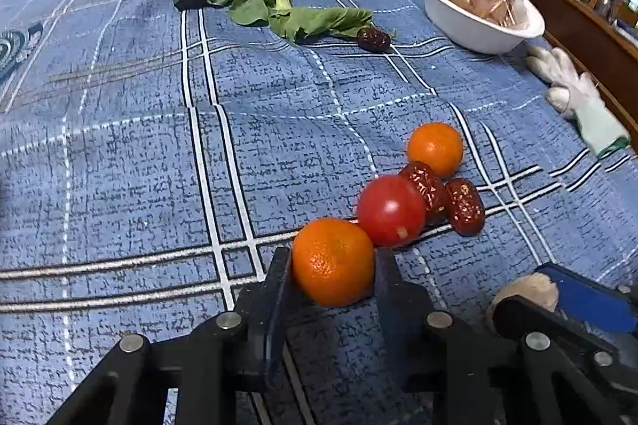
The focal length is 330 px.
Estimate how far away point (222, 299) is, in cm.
11.4
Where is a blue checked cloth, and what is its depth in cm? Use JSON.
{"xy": [144, 148], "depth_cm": 14.0}
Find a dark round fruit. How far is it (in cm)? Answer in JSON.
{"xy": [372, 39], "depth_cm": 24.1}
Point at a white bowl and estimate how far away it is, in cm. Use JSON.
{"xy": [467, 30], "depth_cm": 27.1}
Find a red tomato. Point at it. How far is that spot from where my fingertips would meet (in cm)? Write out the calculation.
Where the fingertips would meet: at (333, 257), depth ≈ 13.1 cm
Red tomato: at (390, 211), depth ≈ 12.4 cm
Forward = object depth − fingertip depth = 12.4 − 13.1 = -0.7 cm
Right of the fingertips ≈ 2.2 cm
Down from the fingertips ≈ -2.0 cm
Total distance = √(forward² + right² + down²) = √((-0.7)² + 2.2² + (-2.0)²) = 3.1 cm
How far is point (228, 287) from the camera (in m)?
0.12
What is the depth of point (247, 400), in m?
0.09
